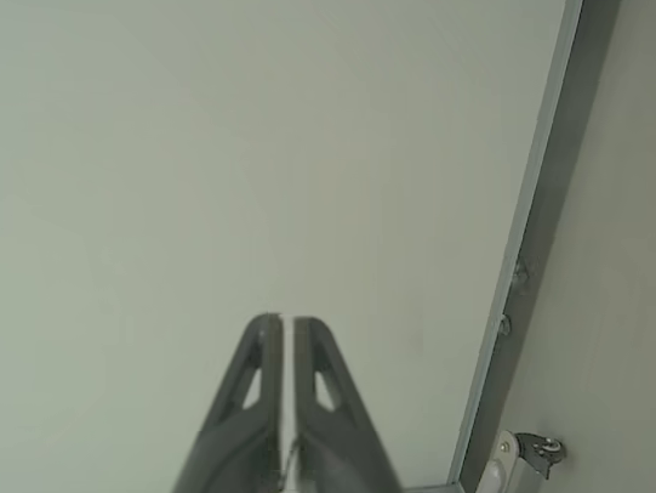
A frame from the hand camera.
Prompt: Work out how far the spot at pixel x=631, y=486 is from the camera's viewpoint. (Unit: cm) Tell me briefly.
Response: Maybe 72.9 cm.

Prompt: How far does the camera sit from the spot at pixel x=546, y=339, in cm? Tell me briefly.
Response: Close to 92.5 cm.

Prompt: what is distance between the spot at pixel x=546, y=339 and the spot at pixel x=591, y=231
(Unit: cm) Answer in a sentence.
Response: It's about 18.7 cm.

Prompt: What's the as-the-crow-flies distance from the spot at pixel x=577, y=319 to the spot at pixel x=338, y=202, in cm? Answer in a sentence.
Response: It's about 37.4 cm.

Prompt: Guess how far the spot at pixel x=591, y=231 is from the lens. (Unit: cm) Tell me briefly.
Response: Estimated at 82.8 cm.

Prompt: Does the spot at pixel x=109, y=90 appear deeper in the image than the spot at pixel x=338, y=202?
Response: No.

